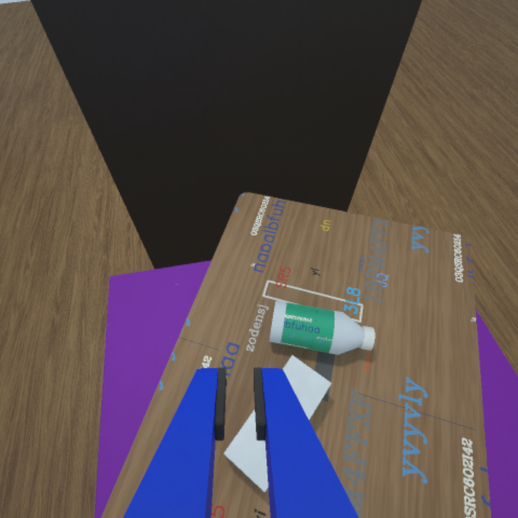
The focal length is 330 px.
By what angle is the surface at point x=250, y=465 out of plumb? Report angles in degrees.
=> 90°
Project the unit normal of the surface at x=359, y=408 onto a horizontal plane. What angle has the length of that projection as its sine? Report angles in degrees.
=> 0°
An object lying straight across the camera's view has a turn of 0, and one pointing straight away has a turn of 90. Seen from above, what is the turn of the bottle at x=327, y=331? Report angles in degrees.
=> 10°
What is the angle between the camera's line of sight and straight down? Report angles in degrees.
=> 34°
